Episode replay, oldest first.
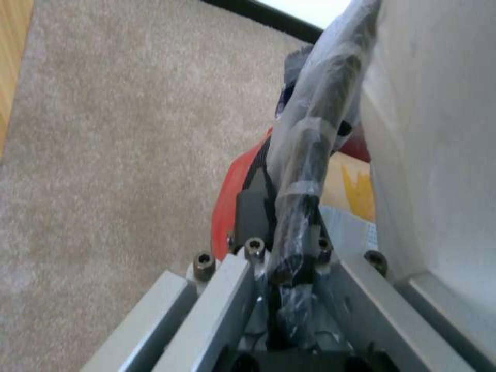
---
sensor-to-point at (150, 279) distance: 0.406 m
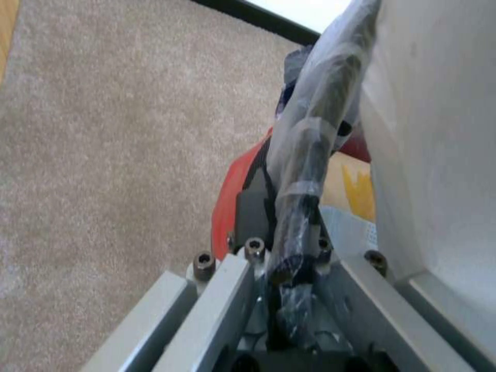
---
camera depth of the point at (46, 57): 0.457 m
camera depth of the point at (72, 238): 0.382 m
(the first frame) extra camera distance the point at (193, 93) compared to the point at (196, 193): 0.086 m
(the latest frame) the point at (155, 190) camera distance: 0.470 m
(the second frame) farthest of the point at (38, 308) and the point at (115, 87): the point at (115, 87)
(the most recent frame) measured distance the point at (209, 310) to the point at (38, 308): 0.390 m
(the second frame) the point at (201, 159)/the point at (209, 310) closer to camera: the point at (209, 310)
